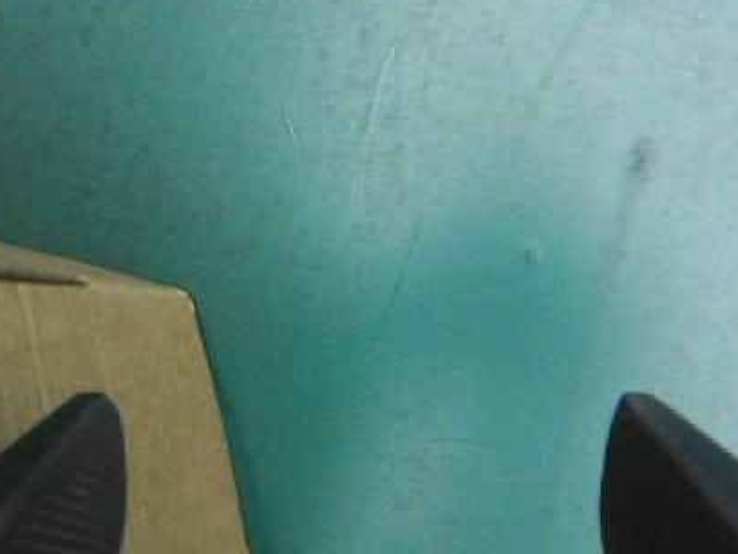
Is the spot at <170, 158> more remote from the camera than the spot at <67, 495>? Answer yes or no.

Yes.

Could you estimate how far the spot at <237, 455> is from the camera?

~10.2 inches.

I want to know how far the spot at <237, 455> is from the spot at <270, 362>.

~1.1 inches.

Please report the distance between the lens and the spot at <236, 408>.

~10.2 inches.

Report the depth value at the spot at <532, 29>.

~9.3 inches.

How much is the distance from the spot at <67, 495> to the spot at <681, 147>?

~7.2 inches.

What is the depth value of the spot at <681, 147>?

~9.1 inches.

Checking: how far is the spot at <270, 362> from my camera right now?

~10.1 inches.

